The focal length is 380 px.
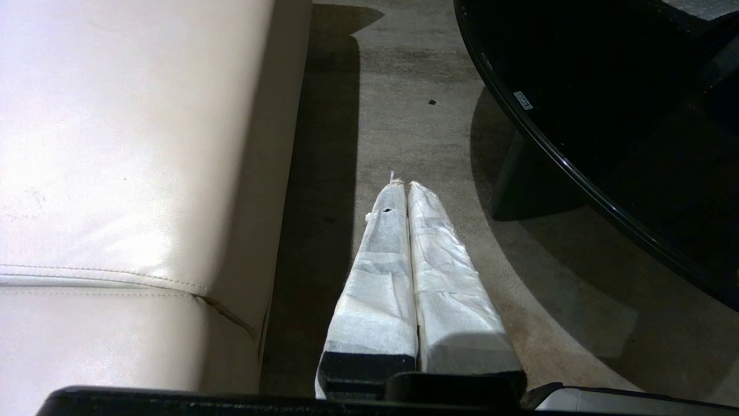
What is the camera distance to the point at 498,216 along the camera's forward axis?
0.794m

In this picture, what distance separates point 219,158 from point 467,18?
0.334 m

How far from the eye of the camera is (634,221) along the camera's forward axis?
0.324 metres

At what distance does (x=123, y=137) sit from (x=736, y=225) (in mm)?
550

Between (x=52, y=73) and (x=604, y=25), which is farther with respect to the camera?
(x=604, y=25)

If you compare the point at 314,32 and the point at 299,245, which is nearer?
the point at 299,245

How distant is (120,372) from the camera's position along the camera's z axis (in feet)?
0.833

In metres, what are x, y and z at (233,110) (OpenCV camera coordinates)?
(-0.133, -0.103, 0.370)

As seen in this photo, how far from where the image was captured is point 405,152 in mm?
891

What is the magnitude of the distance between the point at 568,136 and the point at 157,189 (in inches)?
15.13

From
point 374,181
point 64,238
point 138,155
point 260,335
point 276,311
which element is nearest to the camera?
point 64,238

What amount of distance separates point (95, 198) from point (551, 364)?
0.722 metres

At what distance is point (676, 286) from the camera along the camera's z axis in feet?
2.469

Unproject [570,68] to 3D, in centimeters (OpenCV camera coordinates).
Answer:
(22.6, -16.3, 41.6)

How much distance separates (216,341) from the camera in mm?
311

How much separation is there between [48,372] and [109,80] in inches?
10.46

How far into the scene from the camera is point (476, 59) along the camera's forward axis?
0.423 m

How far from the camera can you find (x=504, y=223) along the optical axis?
0.808m

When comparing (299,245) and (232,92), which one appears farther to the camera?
(299,245)

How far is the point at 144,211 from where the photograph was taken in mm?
309

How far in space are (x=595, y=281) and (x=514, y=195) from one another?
0.843 ft

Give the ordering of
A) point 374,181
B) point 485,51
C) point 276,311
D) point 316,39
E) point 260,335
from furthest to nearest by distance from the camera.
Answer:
point 316,39, point 374,181, point 276,311, point 260,335, point 485,51

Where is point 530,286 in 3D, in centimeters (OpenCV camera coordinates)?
(32.3, 14.3, 74.1)
